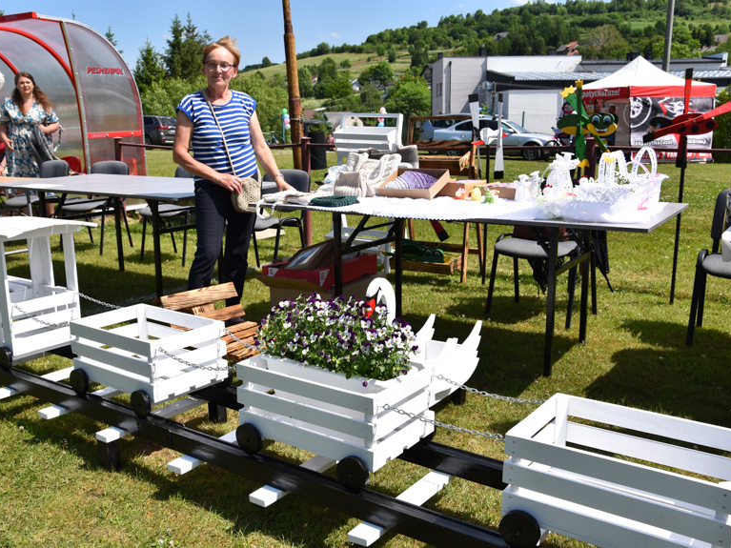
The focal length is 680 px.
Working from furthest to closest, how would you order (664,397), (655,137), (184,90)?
(184,90) → (655,137) → (664,397)

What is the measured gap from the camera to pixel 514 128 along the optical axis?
24327 millimetres

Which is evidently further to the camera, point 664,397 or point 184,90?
point 184,90

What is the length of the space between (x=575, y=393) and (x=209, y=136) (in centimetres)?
262

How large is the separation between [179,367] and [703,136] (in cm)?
2355

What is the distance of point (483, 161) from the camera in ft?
57.3

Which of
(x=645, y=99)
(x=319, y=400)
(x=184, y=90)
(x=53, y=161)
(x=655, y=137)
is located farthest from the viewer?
(x=184, y=90)

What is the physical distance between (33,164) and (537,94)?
35375 mm

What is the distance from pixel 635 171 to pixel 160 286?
11.2 feet

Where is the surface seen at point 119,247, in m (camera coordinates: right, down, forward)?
(-2.51, -0.27, 6.91)

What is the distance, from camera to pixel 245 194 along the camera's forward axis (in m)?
4.19

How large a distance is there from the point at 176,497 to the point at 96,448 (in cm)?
64

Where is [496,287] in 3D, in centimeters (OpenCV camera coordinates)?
(117, 12, 615)

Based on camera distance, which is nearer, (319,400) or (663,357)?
(319,400)

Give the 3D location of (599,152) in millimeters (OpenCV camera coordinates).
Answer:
(1831, -957, 5396)

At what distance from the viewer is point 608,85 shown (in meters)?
18.6

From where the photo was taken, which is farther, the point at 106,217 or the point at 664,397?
the point at 106,217

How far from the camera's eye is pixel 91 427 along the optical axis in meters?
3.41

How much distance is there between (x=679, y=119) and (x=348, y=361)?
11.6 ft

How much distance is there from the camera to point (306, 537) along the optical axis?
97.7 inches

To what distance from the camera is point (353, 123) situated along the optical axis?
8.05m

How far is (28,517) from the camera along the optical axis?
264 centimetres

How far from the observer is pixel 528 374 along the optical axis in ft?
13.6
